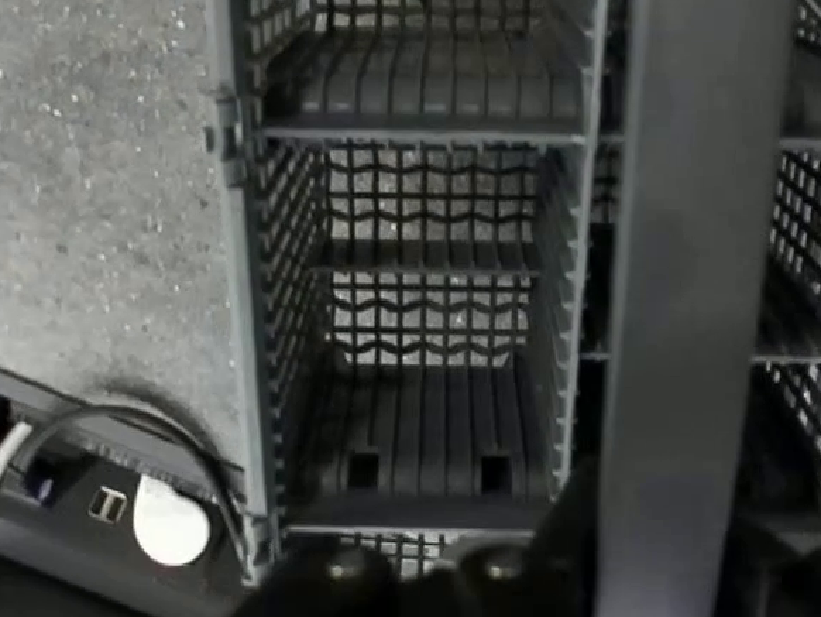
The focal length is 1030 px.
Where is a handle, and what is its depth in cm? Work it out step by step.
Location: (690, 247)
Edge pixels: (612, 311), (756, 320)
Size in pixels = √((756 - 612)² + (320 - 311)²) = 144 px
Real size ≈ 1.8 cm
Distance = focal length × real size / size in pixels = 1030 × 1.8 / 144 = 12.9 cm
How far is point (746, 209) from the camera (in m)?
0.12
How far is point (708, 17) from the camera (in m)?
0.12
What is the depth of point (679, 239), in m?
0.13
